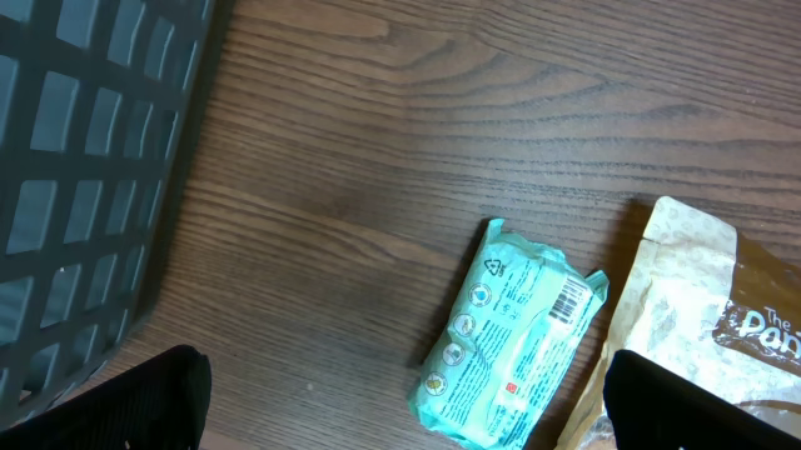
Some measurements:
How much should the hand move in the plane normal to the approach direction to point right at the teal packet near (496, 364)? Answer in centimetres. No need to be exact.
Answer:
5 cm right, 10 cm down
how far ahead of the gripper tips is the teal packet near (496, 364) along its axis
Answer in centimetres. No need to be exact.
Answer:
10 cm
